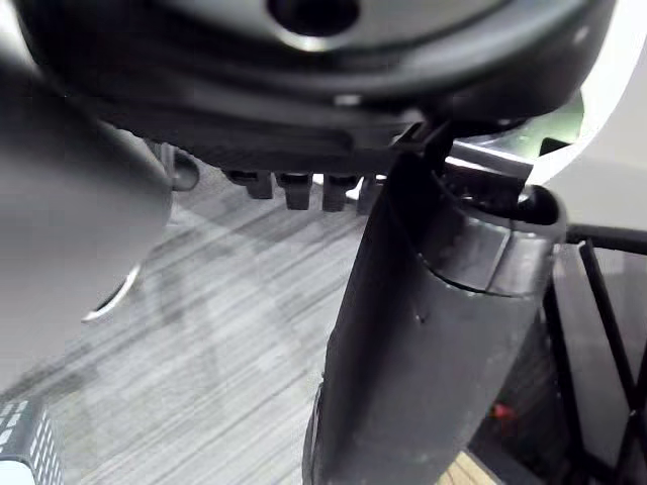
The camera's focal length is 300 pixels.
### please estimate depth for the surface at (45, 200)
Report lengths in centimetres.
Maybe 10.5 cm.

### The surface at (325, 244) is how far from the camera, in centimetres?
I'd estimate 74.2 cm.

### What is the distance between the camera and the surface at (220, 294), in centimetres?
That's 67.4 cm.

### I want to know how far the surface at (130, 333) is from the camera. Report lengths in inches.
24.5 in or so.

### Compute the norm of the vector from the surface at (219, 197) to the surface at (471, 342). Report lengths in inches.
26.1 in

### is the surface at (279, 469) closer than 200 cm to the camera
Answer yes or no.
yes

